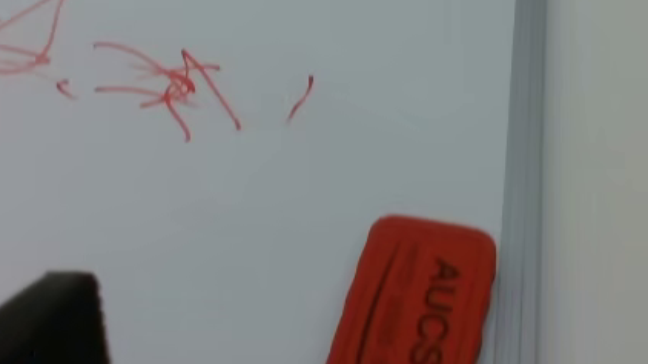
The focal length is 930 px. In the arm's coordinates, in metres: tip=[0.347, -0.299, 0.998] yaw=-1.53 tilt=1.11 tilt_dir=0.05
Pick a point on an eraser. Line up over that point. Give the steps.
Eraser: pixel (406, 330)
Going straight down, the gripper lands: below the image
Error right in the image ≈ -0.009 m
Error up in the image ≈ 0.113 m
Image right, in the arm's axes = (cos(yaw), sin(yaw)) = (cos(-1.53), sin(-1.53)) = (0.041, -0.999)
Image up, in the arm's axes = (-sin(yaw), cos(yaw)) = (0.999, 0.041)
Move = error right * image right + error up * image up = -0.009 * (0.041, -0.999) + 0.113 * (0.999, 0.041) = (0.113, 0.014) m
Target = tip + move = (0.347, -0.299) + (0.113, 0.014) = (0.460, -0.285) m
Length of the move = sqrt(0.113^2 + 0.014^2) = 0.114 m
Already lined up (within 0.02 m)? 0.114 >= 0.02, so no
